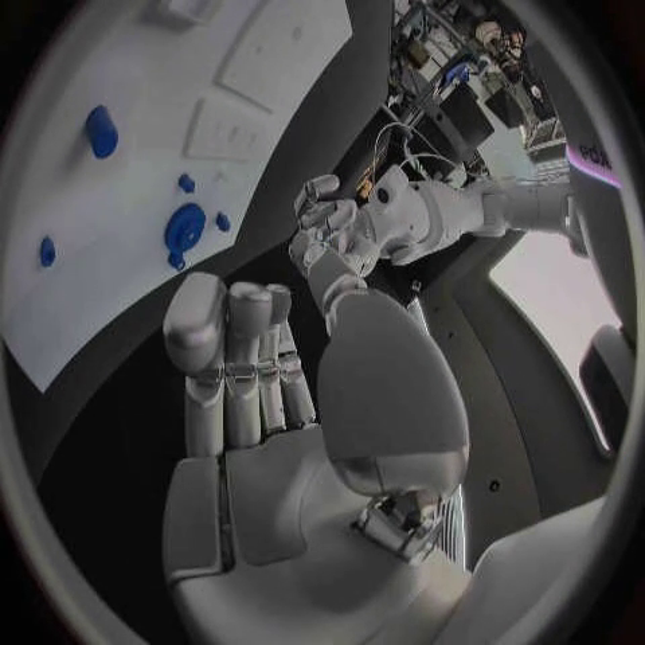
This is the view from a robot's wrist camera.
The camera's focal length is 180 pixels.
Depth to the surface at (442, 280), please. About 245.3 centimeters.
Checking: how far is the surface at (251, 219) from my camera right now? 36.1 centimeters.
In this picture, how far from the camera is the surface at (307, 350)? Roughly 91.5 centimeters from the viewpoint.
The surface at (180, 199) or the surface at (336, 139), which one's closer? Looks like the surface at (180, 199).
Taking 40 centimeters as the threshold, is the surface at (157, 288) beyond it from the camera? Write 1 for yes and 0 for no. 0
